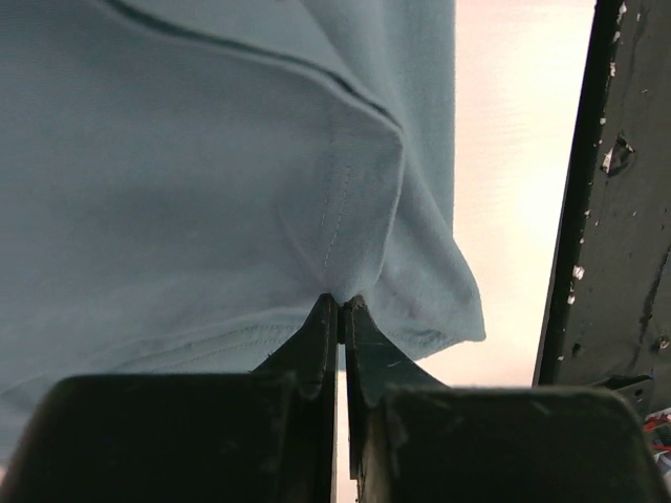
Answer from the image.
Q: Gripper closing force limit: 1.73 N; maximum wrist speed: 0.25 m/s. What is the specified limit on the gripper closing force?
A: 1.73 N
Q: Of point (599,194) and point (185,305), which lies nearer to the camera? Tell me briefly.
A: Point (185,305), by the look of it.
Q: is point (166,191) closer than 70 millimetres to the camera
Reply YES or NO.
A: NO
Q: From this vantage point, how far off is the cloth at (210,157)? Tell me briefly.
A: Estimated at 148 millimetres.
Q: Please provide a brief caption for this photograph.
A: Gripper pinching a fabric item
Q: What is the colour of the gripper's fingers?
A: The gripper's fingers are black.
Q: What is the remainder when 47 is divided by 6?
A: 5
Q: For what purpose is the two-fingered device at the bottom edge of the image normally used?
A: Grasping and holding objects
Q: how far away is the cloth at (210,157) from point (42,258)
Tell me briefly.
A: Roughly 72 millimetres in a straight line.
